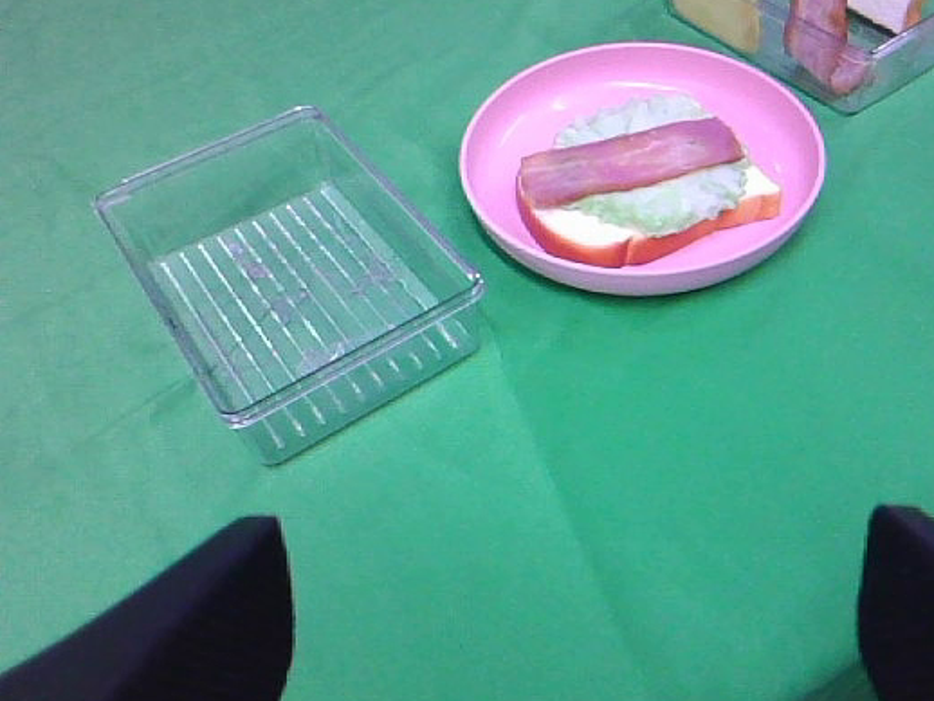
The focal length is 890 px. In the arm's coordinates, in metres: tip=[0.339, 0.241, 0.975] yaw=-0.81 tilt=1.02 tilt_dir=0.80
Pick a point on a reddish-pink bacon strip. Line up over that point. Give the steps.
Reddish-pink bacon strip: pixel (561, 175)
Where the gripper would land: below the image
Offset right in the image ≈ -0.013 m
Offset up in the image ≈ 0.336 m
Image right, in the arm's axes = (cos(yaw), sin(yaw)) = (cos(-0.81), sin(-0.81)) = (0.689, -0.724)
Image up, in the arm's axes = (-sin(yaw), cos(yaw)) = (0.724, 0.689)
Move = offset right · image right + offset up · image up = -0.013 · (0.689, -0.724) + 0.336 · (0.724, 0.689) = (0.234, 0.241) m
Target = tip + move = (0.339, 0.241) + (0.234, 0.241) = (0.573, 0.482) m
Length of the move = √(0.234² + 0.241²) = 0.336 m
Lined up before the move (within 0.02 m)? 0.336 ≥ 0.02, so no
